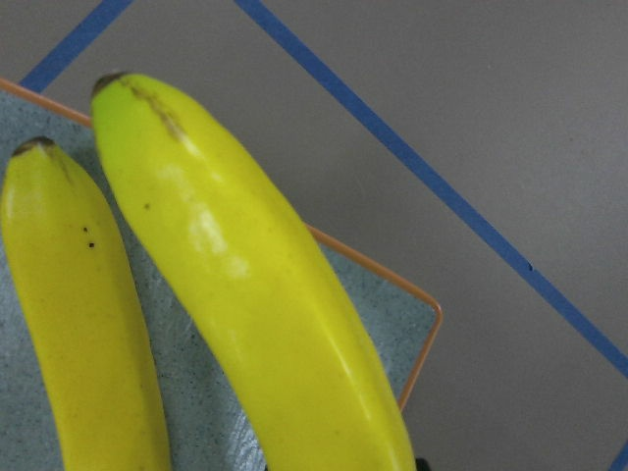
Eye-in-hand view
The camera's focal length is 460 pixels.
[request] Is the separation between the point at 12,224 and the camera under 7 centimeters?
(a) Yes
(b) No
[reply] b
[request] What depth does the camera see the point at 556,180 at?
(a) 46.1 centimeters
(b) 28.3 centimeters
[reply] b
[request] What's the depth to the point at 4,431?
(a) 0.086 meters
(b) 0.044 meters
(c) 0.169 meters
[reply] c
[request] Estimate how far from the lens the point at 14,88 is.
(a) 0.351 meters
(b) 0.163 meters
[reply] b
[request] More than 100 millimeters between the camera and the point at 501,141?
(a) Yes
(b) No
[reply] a
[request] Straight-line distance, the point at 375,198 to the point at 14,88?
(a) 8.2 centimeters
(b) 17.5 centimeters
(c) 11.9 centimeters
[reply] b
